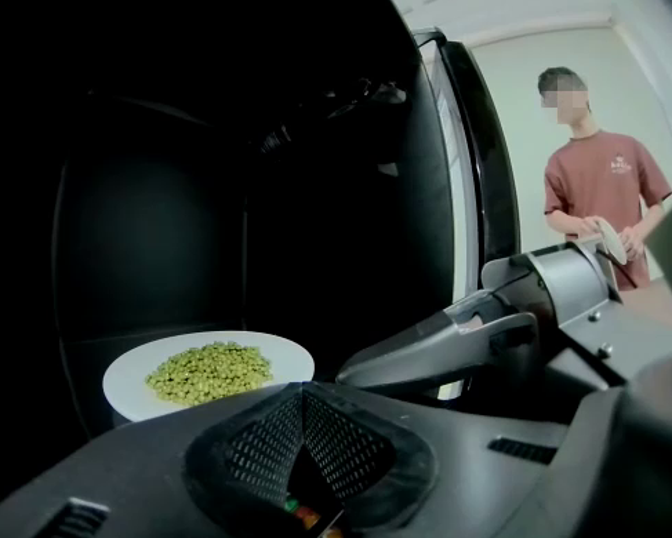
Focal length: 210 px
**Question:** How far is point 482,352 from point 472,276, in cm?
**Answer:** They're about 11.0 cm apart.

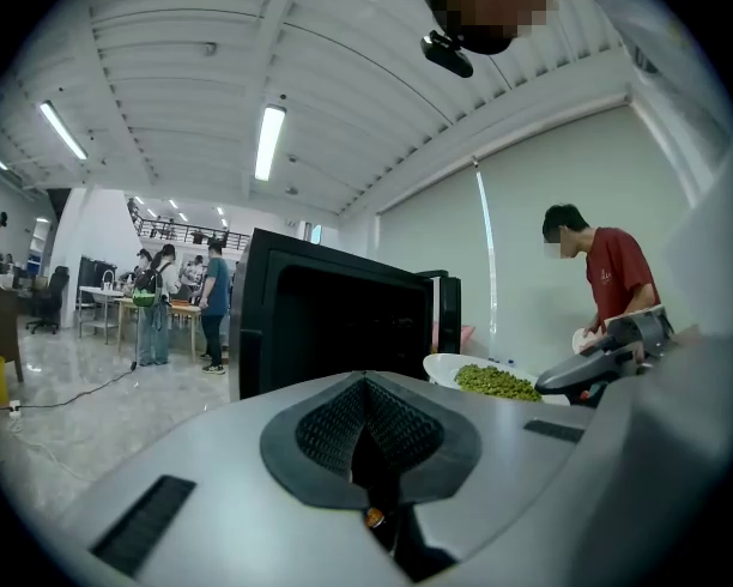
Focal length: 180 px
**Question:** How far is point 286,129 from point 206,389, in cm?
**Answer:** They're about 291.4 cm apart.

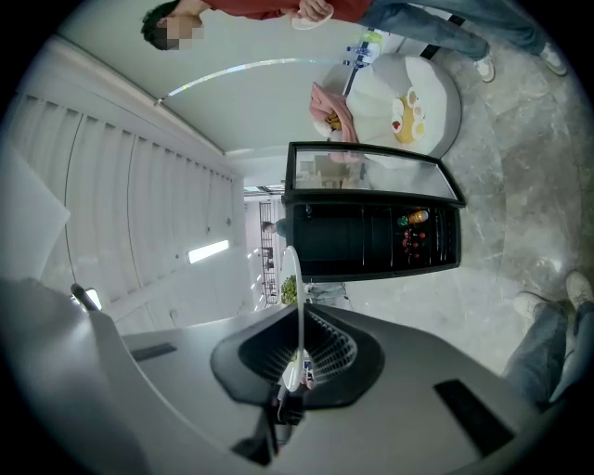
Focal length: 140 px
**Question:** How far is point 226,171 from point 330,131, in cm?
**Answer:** They're about 274.4 cm apart.

